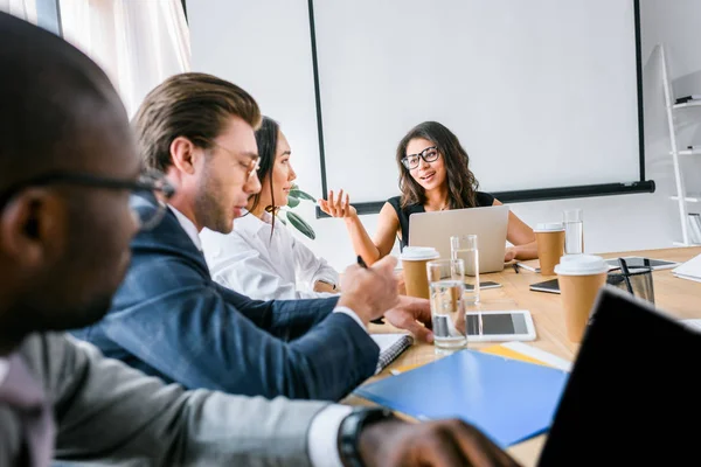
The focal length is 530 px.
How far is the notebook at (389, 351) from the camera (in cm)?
101.3
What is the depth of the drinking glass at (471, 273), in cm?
135.5
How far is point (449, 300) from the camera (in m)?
1.00
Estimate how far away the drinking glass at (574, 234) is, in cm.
158.2
